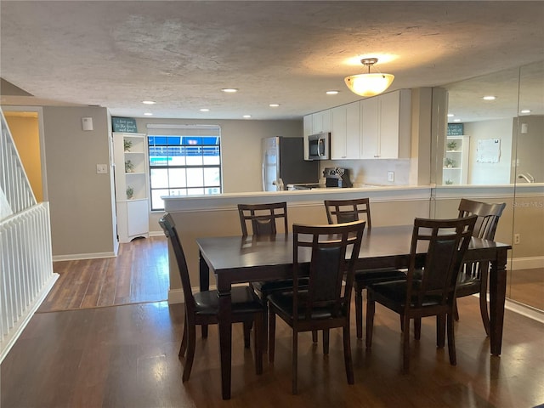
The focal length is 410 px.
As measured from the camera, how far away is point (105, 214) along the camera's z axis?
18.7 feet

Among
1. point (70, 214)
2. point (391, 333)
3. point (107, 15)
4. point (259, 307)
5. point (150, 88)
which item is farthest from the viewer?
point (70, 214)

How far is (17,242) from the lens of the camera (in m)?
3.26

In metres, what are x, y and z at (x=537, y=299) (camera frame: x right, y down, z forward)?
(2.38, 0.86, 3.67)

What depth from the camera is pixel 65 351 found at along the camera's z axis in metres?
2.89

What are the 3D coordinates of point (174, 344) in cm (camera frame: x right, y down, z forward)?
(-70, 102, 296)

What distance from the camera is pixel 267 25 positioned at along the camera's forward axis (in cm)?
225

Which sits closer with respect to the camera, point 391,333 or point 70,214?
point 391,333

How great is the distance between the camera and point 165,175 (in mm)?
7543

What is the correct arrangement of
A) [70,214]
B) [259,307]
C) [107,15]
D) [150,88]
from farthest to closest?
[70,214] → [150,88] → [259,307] → [107,15]

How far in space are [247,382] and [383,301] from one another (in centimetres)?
100

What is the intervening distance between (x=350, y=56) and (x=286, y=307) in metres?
1.79

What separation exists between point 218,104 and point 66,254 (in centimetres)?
291

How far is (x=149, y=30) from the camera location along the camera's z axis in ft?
7.47

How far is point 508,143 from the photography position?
392cm

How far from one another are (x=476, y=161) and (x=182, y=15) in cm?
336

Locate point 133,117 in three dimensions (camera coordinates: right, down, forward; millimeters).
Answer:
(-2371, -1472, 6992)

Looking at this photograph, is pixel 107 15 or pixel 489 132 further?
pixel 489 132

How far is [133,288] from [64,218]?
2.00 metres

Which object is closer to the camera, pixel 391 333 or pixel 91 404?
pixel 91 404

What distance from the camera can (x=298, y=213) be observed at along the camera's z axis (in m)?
4.10

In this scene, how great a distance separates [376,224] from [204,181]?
167 inches

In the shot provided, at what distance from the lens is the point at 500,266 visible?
8.92 ft
